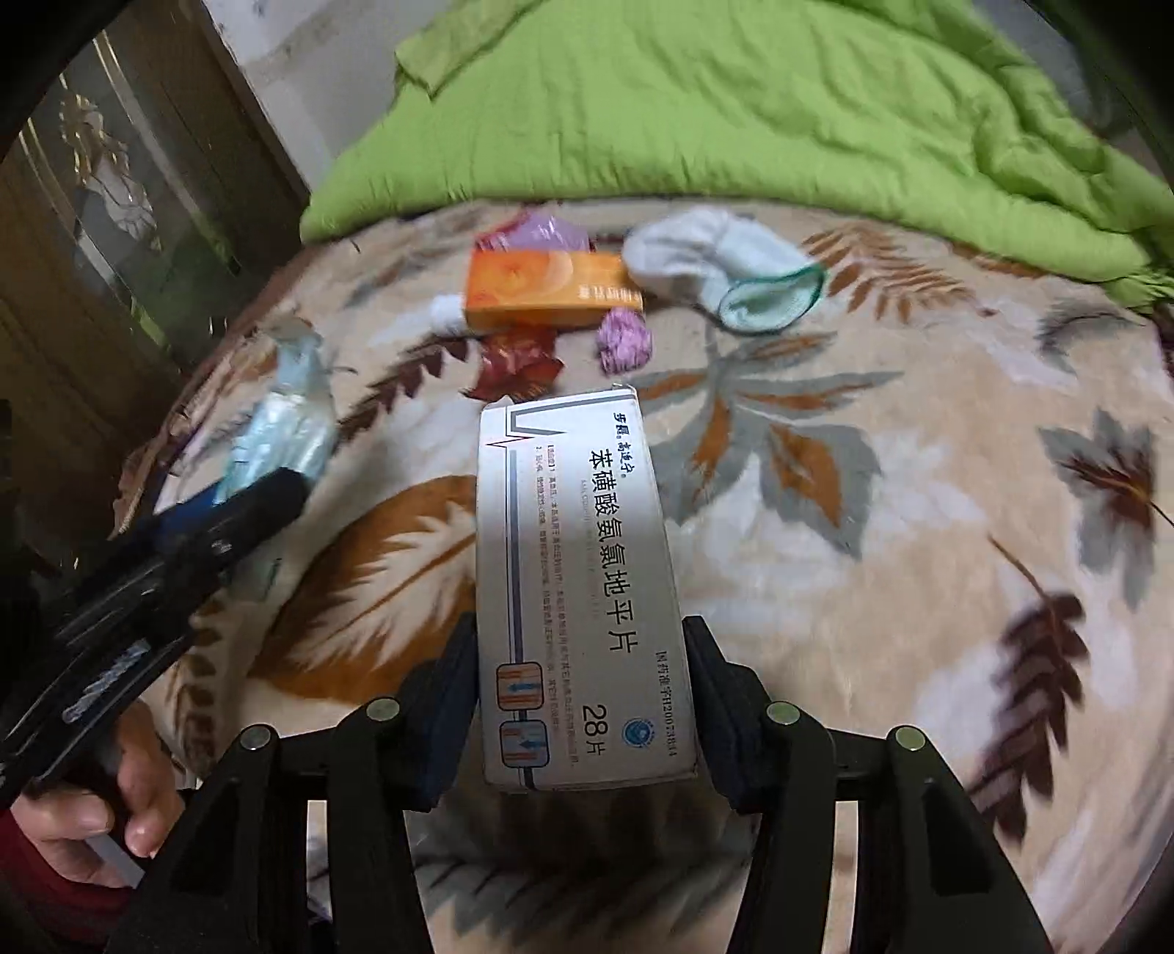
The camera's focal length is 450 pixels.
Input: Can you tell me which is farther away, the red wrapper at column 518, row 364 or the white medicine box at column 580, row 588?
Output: the red wrapper
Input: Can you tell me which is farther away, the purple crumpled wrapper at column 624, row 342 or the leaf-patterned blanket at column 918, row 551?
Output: the purple crumpled wrapper
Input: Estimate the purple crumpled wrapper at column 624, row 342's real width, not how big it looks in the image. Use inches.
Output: 1 inch
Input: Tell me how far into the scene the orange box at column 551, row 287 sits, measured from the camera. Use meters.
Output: 0.23 meters
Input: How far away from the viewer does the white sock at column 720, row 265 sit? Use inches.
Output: 8 inches
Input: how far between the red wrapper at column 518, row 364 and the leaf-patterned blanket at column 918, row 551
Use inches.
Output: 8 inches
